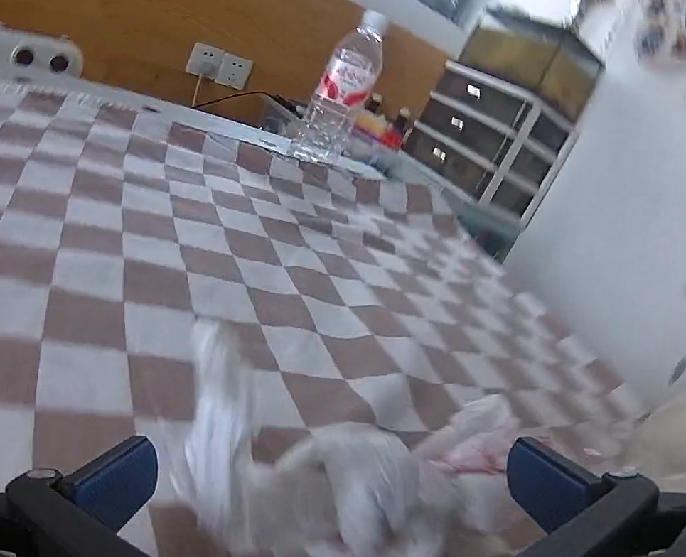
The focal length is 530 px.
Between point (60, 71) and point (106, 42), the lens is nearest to point (60, 71).
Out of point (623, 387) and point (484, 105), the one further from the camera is point (484, 105).
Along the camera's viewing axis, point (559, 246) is 119.3 centimeters out.
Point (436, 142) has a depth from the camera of 126.5 centimeters.
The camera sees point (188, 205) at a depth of 38.2 centimeters.
